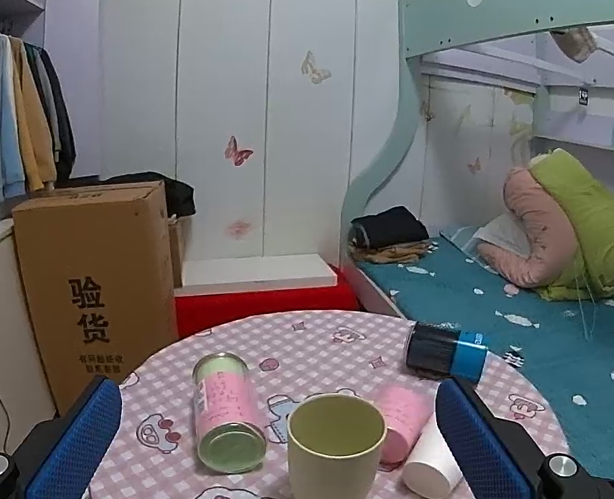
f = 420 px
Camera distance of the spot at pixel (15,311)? 100.0 centimeters.
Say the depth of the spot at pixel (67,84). 143.9 centimeters.
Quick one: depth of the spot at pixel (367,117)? 187.5 centimeters.
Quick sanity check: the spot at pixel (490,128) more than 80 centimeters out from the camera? Yes.
